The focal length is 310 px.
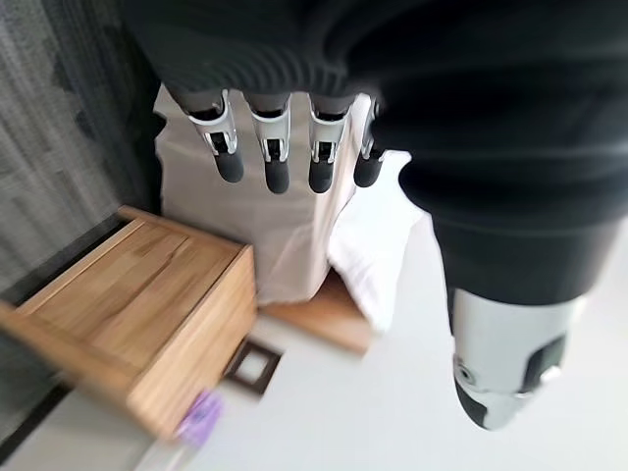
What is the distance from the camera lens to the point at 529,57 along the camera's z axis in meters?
0.04

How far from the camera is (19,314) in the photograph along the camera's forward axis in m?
0.55

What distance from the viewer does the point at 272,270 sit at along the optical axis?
2.455 ft

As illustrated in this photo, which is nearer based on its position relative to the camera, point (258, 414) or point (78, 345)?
point (78, 345)

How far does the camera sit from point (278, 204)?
0.61 meters

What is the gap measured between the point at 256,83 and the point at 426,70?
1.73 inches

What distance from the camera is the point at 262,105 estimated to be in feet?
0.40

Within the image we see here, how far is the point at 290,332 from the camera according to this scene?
2.961 feet

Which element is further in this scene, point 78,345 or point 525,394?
point 78,345

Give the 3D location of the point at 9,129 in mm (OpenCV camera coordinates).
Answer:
(-531, -211, 517)

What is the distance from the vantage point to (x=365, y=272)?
0.82 m

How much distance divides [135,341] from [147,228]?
0.30 m

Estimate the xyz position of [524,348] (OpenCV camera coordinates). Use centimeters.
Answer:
(4.3, 2.0, 6.4)

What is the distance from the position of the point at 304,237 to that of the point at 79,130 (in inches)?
20.06

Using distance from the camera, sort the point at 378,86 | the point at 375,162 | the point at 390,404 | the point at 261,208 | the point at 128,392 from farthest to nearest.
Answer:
the point at 390,404 > the point at 261,208 > the point at 128,392 > the point at 375,162 > the point at 378,86

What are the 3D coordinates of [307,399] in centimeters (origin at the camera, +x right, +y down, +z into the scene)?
(-2.9, 38.1, 78.5)

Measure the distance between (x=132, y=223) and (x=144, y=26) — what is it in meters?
0.79

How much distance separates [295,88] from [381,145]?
0.089ft

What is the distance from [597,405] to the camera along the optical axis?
32.98 inches

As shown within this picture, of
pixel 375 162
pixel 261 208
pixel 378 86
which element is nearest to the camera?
pixel 378 86

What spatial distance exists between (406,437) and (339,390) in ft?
0.64

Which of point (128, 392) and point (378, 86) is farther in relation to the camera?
point (128, 392)

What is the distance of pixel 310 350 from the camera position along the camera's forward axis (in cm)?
87.2
